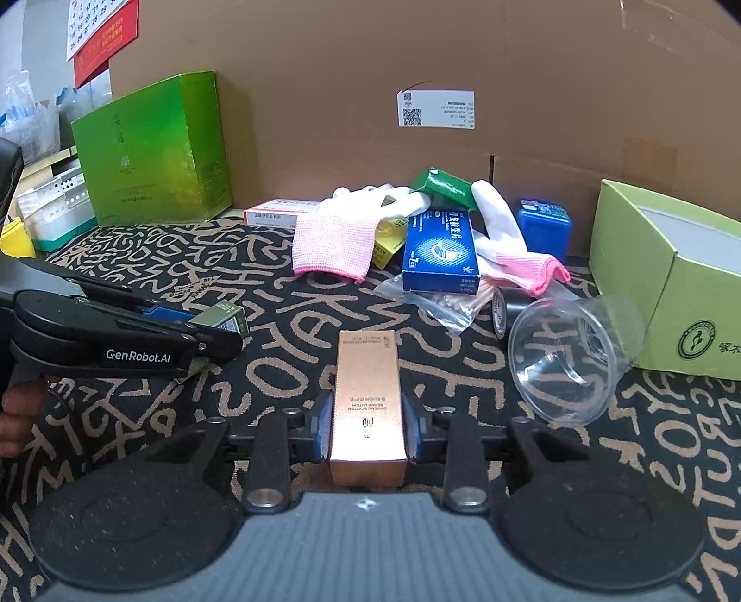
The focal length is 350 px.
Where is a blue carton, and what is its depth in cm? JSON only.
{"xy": [438, 251], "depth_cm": 25.7}
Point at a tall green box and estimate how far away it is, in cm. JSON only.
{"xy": [153, 159], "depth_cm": 36.6}
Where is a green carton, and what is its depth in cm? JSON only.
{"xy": [662, 251], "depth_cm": 14.9}
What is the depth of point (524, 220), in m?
0.283
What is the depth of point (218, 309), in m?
0.210
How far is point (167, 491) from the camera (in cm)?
5.2
